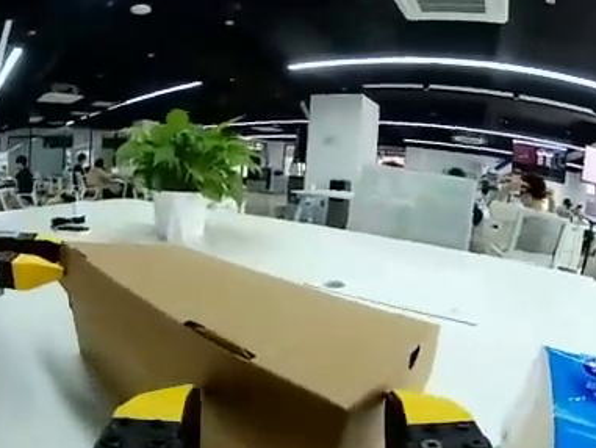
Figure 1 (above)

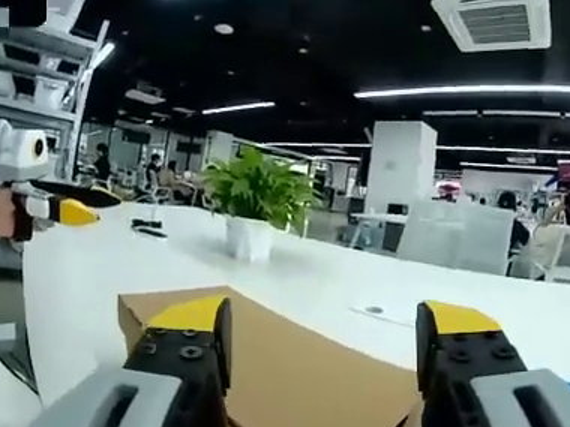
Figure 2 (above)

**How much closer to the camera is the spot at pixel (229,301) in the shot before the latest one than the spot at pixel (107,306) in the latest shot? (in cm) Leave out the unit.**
29.2

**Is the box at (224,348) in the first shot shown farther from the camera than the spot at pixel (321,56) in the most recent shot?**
Nope.

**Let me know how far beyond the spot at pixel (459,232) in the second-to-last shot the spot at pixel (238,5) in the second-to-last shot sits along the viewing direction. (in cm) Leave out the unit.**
166.8

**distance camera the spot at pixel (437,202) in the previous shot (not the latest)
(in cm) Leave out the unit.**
109.6

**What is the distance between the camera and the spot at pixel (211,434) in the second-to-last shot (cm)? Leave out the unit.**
12.5

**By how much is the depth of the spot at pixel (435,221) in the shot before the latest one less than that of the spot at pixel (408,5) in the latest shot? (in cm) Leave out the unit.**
106.5

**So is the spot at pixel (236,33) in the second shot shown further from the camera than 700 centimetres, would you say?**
Nope.

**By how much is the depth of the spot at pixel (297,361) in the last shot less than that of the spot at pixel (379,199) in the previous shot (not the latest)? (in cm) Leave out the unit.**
95.7

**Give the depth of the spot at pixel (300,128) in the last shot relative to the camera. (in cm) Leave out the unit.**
534.0

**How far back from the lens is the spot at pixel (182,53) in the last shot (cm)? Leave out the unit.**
380.2

